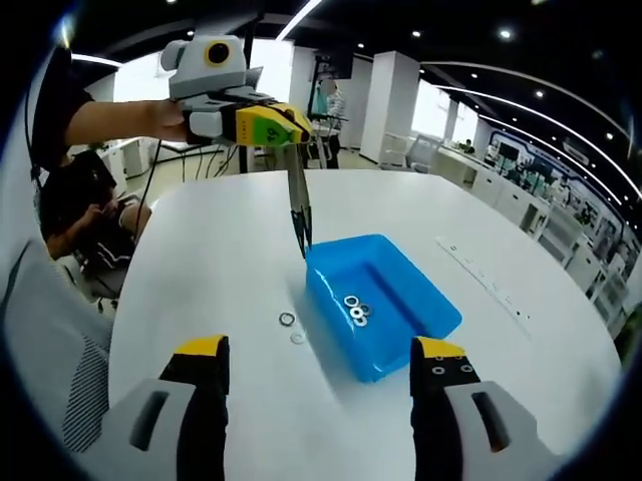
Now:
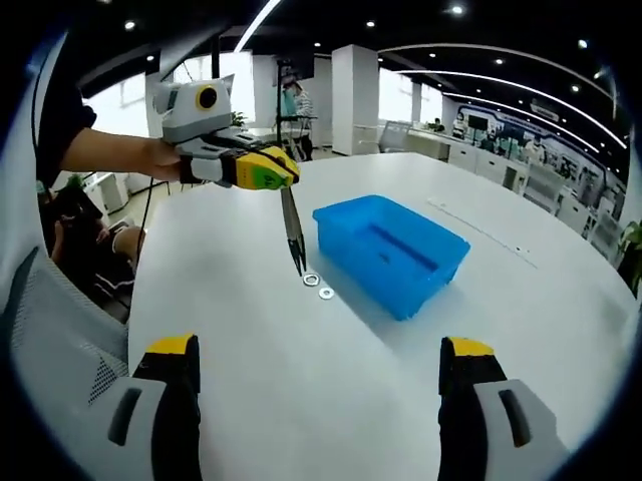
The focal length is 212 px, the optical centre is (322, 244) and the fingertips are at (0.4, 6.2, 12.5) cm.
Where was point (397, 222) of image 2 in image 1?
[393, 269]
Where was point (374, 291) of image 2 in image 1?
[346, 348]
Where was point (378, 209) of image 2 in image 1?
[376, 250]
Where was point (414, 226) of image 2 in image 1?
[409, 279]
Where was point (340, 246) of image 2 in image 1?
[323, 293]
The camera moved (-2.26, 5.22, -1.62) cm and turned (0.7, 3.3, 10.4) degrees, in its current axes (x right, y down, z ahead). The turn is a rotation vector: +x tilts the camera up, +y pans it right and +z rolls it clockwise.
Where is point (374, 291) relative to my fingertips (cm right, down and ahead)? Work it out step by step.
Match in image 1: (346, 348)
Lens distortion: too large to triangulate
Depth by eye ≈ 20.8 cm
Right of the camera ≈ 5.3 cm
Down from the camera ≈ 4.7 cm
Offset = (right, down, depth) - fingertips = (5.3, 4.7, 20.8) - (0.4, 6.2, 12.5) = (4.9, -1.5, 8.3) cm
Between the fingers? no
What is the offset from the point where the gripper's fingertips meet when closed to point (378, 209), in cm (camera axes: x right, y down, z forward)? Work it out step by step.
Match in image 1: (376, 250)
Lens distortion: small
With the camera's turn undone = (376, 250) rotated by (-0.7, -3.3, -10.4) degrees = (364, 244)
Parallax in y = 244 - 209 = 35 px
Pixels from centre = 244 - 244 = 0 px
Depth = (focal length * move down - pixels from centre * move ahead) / parallax = (212 * 5.22 - 0 * (-1.62)) / 35 = (1106.64 - 0) / 35 = 1106.64 / 35 = 31.6 cm
Right of the camera ≈ 8.7 cm
Down from the camera ≈ -5.4 cm
Offset = (right, down, depth) - fingertips = (8.7, -5.4, 31.6) - (0.4, 6.2, 12.5) = (8.3, -11.6, 19.1) cm
Between the fingers? no
